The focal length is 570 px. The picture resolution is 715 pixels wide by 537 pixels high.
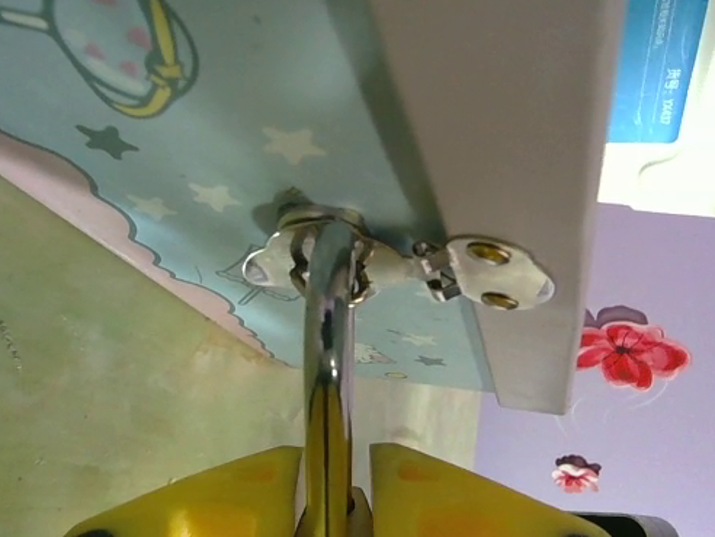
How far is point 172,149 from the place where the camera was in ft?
0.211

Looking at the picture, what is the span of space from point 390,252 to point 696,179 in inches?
10.61

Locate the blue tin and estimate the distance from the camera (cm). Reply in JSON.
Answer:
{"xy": [37, 130], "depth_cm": 6.5}

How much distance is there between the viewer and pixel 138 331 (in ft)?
0.343

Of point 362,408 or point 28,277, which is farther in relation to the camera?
point 362,408

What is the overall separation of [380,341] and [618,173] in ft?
0.758

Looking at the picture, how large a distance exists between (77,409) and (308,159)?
0.062m

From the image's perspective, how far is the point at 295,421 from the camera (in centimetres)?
17.2

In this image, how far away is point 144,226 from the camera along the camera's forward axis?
0.085 meters

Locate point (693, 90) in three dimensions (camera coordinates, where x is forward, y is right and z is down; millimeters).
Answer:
(252, 146, -77)

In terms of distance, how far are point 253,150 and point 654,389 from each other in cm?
64.1

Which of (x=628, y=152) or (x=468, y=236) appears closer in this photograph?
(x=468, y=236)

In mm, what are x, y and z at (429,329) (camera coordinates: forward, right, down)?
(107, 13, 11)

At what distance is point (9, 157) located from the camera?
72 mm

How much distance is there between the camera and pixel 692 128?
0.874ft

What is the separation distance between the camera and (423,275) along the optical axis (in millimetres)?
78

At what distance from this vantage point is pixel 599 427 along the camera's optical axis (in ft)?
1.984

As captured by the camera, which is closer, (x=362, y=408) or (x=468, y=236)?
(x=468, y=236)
